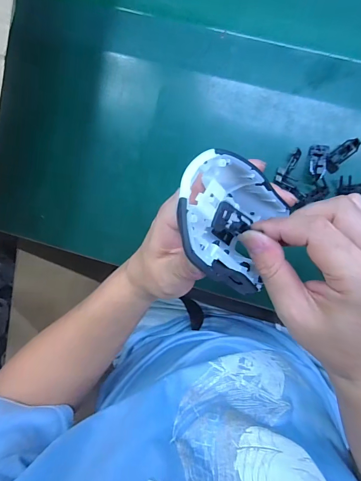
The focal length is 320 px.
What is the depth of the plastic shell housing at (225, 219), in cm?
21.4
